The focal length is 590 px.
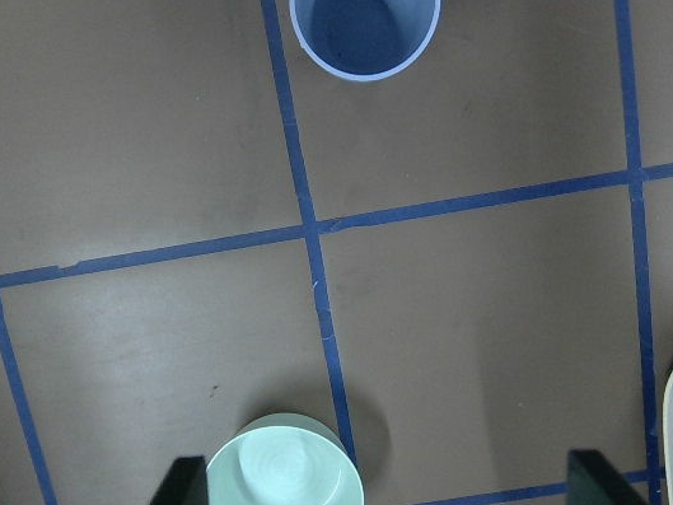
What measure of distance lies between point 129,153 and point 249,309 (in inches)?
5.62

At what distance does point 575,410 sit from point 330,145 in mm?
278

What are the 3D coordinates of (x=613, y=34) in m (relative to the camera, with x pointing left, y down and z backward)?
(-0.190, -0.149, -0.404)

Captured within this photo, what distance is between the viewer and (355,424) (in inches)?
18.25

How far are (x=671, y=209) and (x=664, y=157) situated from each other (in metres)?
0.04

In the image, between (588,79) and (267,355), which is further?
(267,355)

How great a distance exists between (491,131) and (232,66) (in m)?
0.19

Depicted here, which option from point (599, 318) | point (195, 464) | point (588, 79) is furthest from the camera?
point (599, 318)

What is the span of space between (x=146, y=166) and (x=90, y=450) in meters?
0.23

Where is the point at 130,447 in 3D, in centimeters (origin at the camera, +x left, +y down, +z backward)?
(16.3, 15.4, -46.9)

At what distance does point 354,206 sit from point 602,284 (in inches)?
7.62

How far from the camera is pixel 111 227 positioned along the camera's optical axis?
1.427ft

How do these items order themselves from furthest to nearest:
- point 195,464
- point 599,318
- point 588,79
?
point 599,318
point 588,79
point 195,464

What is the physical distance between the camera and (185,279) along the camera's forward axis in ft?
1.45

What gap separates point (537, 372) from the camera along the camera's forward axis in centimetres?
45.3

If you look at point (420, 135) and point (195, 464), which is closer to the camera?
point (195, 464)

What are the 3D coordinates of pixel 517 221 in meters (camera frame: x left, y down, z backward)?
(-0.132, -0.022, -0.431)

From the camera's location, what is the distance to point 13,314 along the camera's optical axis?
449mm

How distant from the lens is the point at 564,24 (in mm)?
404

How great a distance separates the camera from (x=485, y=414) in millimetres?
461

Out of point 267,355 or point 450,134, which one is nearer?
point 450,134

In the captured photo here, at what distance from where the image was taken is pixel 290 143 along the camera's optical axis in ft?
1.38

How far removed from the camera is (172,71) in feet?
1.35
